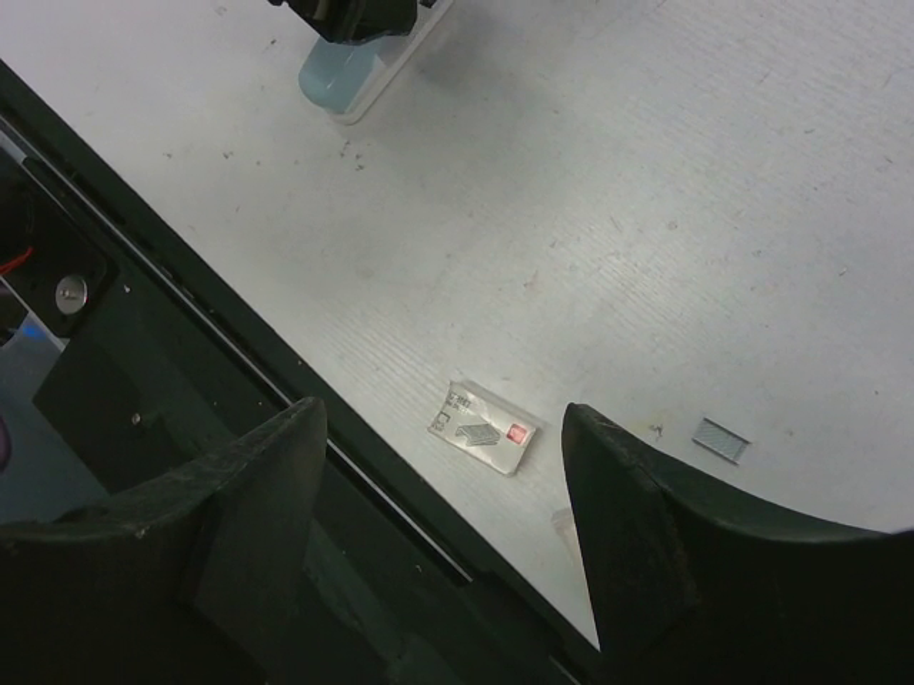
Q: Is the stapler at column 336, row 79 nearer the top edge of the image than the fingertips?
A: Yep.
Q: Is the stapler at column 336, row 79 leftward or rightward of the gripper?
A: Confirmed: left.
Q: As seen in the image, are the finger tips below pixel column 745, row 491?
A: Nope.
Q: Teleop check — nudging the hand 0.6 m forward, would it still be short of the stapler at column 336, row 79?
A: nope
